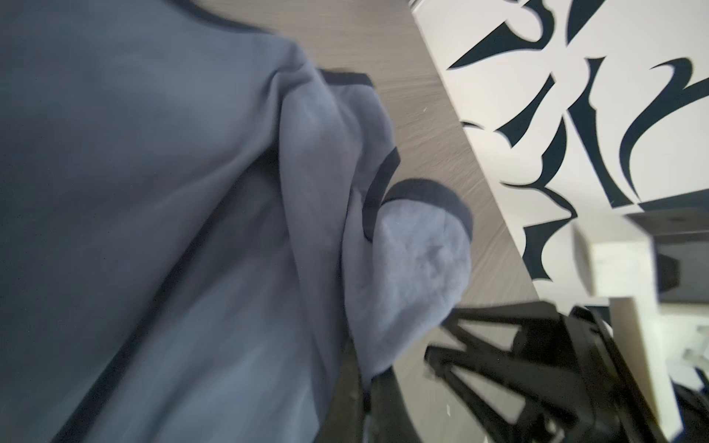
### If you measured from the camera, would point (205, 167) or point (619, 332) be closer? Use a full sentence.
Between point (205, 167) and point (619, 332), the one closer to the camera is point (619, 332).

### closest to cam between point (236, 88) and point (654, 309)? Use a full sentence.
Between point (236, 88) and point (654, 309), the one more in the foreground is point (654, 309).

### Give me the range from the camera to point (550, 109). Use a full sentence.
In this image, the depth of point (550, 109) is roughly 15.7 inches.

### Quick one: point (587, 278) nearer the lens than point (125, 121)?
Yes.

